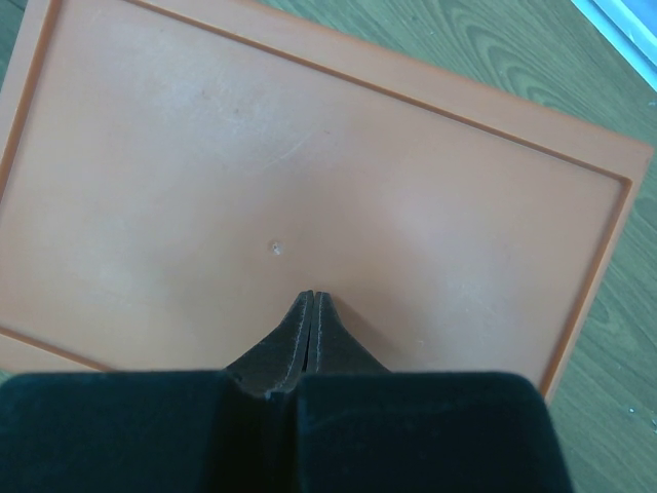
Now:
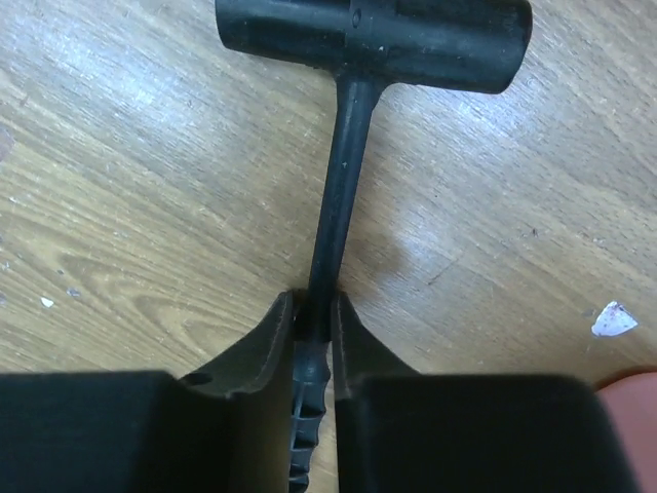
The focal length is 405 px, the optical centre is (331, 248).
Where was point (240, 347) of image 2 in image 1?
on the gripper
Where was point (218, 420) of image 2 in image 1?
on the gripper
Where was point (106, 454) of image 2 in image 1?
on the gripper
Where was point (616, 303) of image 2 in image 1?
out of view
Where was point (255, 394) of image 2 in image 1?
on the gripper
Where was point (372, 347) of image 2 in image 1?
on the gripper
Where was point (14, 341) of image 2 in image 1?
out of view
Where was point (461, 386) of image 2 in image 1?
on the gripper
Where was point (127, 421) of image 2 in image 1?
on the gripper
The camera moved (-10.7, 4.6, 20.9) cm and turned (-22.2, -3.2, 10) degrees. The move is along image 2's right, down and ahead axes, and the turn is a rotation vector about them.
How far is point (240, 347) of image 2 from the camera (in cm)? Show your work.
Same point in image 1: it moves with the camera, so can't triangulate
Depth by eye ≈ 9.3 cm
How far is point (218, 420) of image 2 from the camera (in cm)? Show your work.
Same point in image 1: it moves with the camera, so can't triangulate
Depth by eye ≈ 4.7 cm
